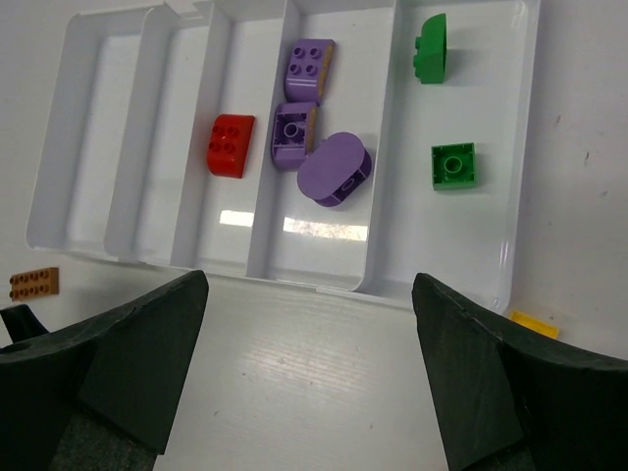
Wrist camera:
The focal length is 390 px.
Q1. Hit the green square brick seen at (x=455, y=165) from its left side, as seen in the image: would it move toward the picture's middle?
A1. No

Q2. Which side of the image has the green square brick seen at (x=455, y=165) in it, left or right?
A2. Right

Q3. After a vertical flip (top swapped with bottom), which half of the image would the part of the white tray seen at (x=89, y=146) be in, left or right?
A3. Left

